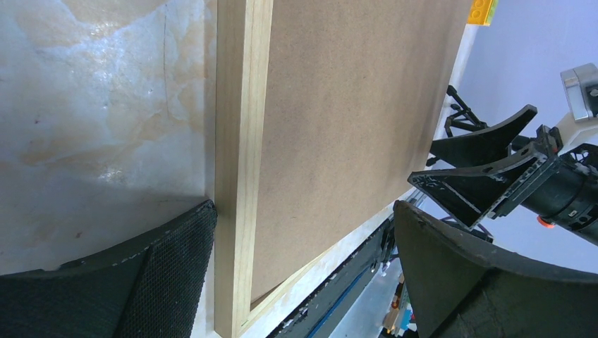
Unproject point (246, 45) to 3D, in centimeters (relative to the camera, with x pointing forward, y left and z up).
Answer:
(11.7, 2.2, 4.8)

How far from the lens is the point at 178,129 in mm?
120

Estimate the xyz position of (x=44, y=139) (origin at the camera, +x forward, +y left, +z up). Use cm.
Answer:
(8.5, 7.3, 0.8)

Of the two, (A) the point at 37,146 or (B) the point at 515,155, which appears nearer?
(A) the point at 37,146

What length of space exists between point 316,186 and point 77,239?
149 mm

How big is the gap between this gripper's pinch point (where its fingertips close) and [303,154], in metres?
0.052

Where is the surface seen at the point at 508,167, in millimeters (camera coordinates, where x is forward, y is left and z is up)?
(266, -180, 2)

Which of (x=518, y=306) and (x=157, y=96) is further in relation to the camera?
(x=157, y=96)

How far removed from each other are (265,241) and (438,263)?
0.113m

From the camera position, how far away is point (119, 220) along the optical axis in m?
0.112

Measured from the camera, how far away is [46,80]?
0.265ft

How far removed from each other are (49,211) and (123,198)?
22 mm

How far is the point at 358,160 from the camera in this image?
0.274m

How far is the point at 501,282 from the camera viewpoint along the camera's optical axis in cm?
6.8

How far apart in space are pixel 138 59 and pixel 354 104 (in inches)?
6.27

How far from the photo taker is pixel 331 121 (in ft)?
0.685

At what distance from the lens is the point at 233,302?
0.552 feet

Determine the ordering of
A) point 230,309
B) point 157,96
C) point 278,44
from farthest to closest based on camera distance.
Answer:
point 230,309 > point 278,44 > point 157,96

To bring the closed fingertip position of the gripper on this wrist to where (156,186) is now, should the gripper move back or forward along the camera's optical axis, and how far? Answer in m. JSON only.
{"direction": "back", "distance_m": 0.029}

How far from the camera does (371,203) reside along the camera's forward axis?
1.173 ft

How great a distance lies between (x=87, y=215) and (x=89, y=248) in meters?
0.013

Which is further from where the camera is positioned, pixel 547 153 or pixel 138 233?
pixel 547 153

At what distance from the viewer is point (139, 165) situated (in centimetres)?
11.1

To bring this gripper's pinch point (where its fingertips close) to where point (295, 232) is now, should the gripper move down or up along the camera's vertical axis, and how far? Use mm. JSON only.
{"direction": "down", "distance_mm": 27}

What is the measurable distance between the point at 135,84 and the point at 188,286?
74 millimetres

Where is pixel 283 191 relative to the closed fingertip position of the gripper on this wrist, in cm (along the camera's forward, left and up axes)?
(3.9, 1.2, 0.5)

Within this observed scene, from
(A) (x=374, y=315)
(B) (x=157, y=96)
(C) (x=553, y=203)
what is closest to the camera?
(B) (x=157, y=96)
